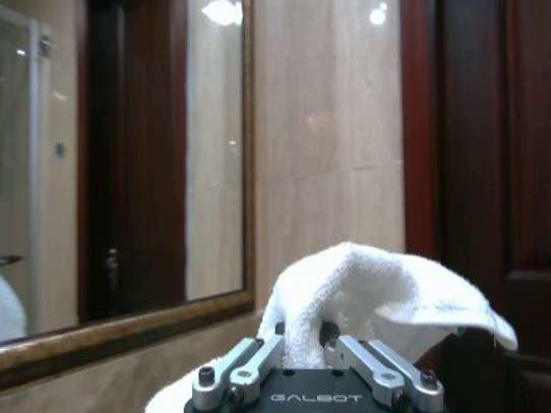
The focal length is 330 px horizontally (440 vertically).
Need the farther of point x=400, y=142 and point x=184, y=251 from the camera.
point x=184, y=251
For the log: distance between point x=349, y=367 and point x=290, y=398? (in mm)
42 millimeters
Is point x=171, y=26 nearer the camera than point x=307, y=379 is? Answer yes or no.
no
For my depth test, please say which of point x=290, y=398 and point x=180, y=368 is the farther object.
point x=180, y=368
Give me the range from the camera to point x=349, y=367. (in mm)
154 millimeters
